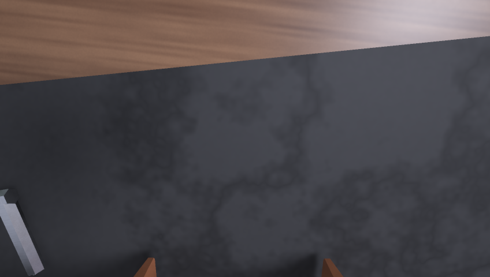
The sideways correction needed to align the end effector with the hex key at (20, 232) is ten centimetres left.
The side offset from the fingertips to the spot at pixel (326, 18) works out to four centimetres right.
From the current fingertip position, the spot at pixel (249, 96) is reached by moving zero centimetres right, eight centimetres up and one centimetre forward.
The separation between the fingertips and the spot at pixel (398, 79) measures eleven centimetres.
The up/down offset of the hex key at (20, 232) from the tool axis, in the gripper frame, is two centimetres up.
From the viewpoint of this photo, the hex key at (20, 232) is twelve centimetres away.
